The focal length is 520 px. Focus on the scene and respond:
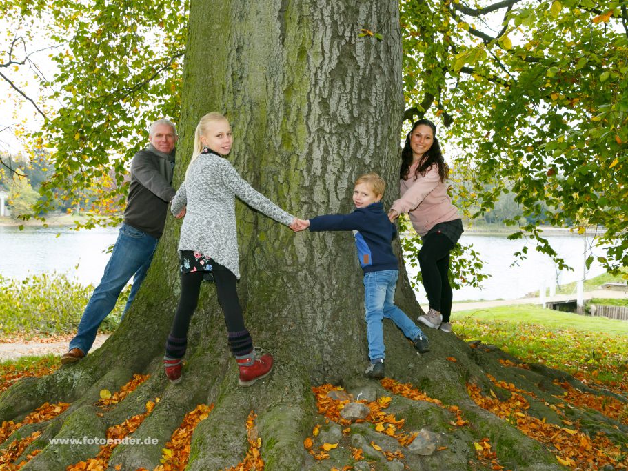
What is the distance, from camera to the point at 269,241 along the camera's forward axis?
11.9 feet

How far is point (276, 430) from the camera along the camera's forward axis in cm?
277

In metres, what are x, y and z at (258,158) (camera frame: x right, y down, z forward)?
(-0.40, -0.55, 3.67)

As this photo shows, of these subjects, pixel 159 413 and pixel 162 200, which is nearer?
pixel 159 413

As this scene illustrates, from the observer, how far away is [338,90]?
3.58 meters

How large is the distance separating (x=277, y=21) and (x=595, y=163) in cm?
301

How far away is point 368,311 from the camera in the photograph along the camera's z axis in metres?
3.57

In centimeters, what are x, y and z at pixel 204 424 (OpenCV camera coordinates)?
(-62, 108, 293)

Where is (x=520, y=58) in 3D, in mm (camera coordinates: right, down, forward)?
(3061, -2625, 7727)

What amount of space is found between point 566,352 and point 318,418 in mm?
7574

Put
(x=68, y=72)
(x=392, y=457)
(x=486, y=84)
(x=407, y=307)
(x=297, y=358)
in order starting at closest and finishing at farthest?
(x=392, y=457)
(x=297, y=358)
(x=407, y=307)
(x=68, y=72)
(x=486, y=84)

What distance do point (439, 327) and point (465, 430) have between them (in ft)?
5.06

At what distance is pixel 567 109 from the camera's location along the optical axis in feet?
24.7

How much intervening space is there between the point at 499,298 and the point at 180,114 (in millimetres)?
26109

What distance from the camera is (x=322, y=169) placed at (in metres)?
3.55

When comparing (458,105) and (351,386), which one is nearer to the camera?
(351,386)

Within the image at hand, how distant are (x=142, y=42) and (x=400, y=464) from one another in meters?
8.18

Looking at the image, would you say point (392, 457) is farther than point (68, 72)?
No

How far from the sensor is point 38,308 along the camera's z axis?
12.0 meters

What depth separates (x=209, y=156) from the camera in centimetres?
328

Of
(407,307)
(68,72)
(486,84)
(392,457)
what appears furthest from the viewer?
(486,84)

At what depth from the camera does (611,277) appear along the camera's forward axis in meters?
35.2

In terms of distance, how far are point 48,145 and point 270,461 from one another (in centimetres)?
614
